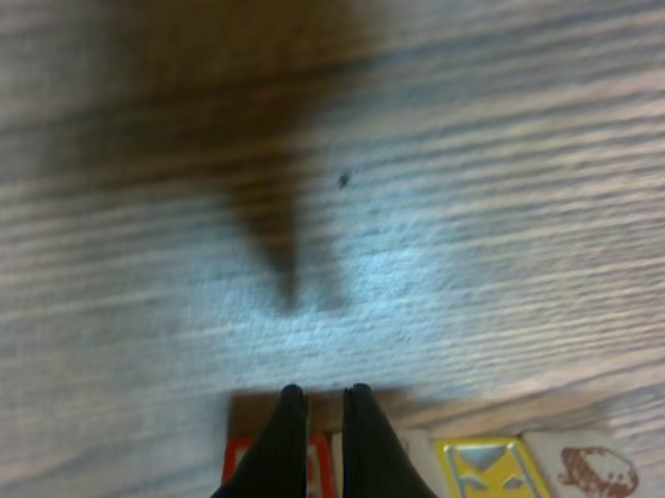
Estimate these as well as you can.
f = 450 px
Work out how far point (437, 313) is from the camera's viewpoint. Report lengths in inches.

4.4

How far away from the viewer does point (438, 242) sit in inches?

4.0

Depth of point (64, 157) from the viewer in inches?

3.3

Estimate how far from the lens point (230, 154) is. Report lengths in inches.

3.4

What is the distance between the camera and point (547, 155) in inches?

3.7

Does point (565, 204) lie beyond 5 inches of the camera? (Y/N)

N

